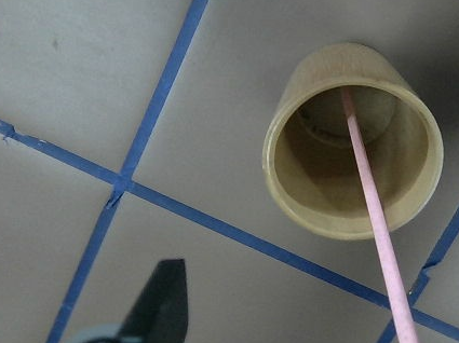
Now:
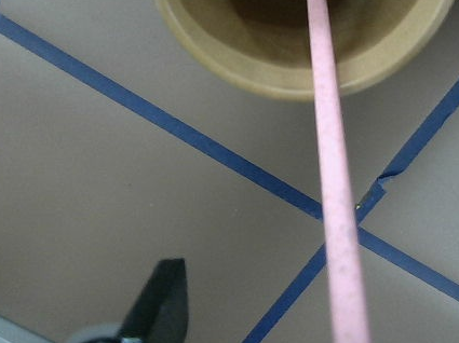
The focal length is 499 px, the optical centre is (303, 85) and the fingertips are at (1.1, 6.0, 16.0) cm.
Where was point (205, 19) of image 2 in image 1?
[296, 193]
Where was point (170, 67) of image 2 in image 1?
[255, 204]
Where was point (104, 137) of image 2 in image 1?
[211, 260]
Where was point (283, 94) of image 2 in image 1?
[351, 237]
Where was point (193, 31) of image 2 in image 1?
[293, 206]
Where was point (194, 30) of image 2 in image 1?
[293, 205]
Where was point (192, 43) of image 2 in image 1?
[293, 213]
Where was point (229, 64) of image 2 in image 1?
[314, 221]
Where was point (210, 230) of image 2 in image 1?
[297, 322]
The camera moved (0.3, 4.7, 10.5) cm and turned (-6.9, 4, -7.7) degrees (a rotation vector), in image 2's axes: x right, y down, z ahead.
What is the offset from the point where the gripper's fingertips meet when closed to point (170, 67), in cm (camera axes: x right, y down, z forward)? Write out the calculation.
Match in image 1: (255, 204)
Lens distortion: small
Corrected for the turn = (255, 204) rotated by (6.9, -4, 7.7) degrees = (210, 133)
Shift in y = 133 - 67 = 66 px
Pixels from centre = 133 - 85 = 48 px
Depth = (focal length * move down - pixels from centre * move ahead) / shift = (499 * 4.7 - 48 * 10.5) / 66 = (2345.3 - 504) / 66 = 1841.3 / 66 = 27.9 cm
Right of the camera = (x - centre x) * depth / focal length = (170 - 303) * 27.9 / 499 = -7.4 cm
Down from the camera = (y - centre y) * depth / focal length = (67 - 85) * 27.9 / 499 = -1.0 cm
Offset = (right, down, depth) - fingertips = (-7.4, -1.0, 27.9) - (1.1, 6.0, 16.0) = (-8.5, -7.0, 11.9) cm
Is that point where the fingertips would close? no
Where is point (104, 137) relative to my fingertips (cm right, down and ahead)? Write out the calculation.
Match in image 1: (211, 260)
Lens distortion: small
Corrected for the turn = (211, 260) rotated by (6.9, -4, 7.7) degrees = (160, 182)
Shift in x = 160 - 104 = 56 px
Pixels from centre = 160 - 303 = -143 px
Depth = (focal length * move right - pixels from centre * move ahead) / shift = (499 * 0.3 - (-143) * 10.5) / 56 = (149.7 - (-1501.5)) / 56 = 1651.2 / 56 = 29.5 cm
Right of the camera = (x - centre x) * depth / focal length = (104 - 303) * 29.5 / 499 = -11.8 cm
Down from the camera = (y - centre y) * depth / focal length = (137 - 85) * 29.5 / 499 = 3.1 cm
Offset = (right, down, depth) - fingertips = (-11.8, 3.1, 29.5) - (1.1, 6.0, 16.0) = (-12.9, -2.9, 13.5) cm
Is that point where the fingertips would close? no
